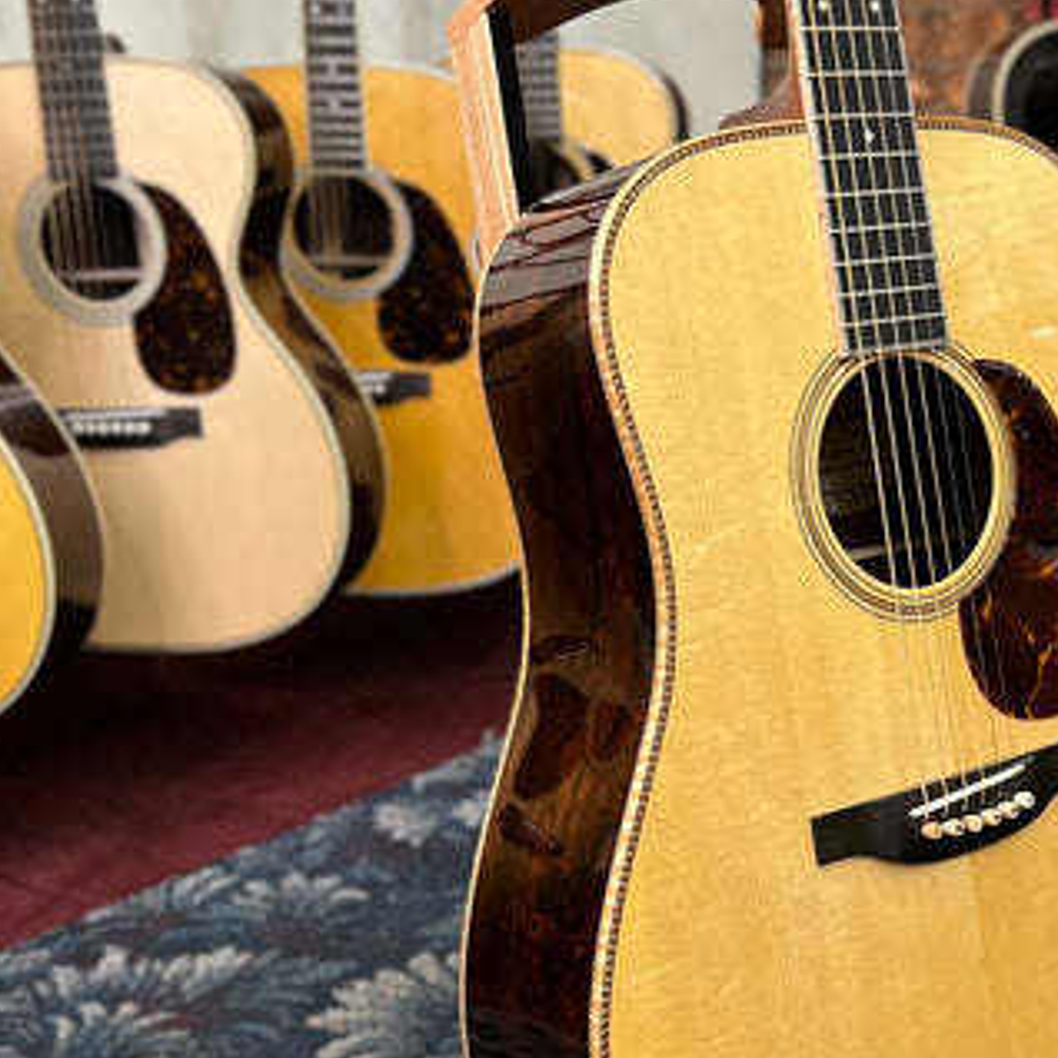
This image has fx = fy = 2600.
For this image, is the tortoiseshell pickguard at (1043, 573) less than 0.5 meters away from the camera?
no
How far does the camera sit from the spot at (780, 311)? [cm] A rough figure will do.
around 113 centimeters
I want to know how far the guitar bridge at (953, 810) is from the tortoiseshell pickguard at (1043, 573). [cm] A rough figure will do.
around 12 centimeters
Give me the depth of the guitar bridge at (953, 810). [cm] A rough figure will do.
around 116 centimeters
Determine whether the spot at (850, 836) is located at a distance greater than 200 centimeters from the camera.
no
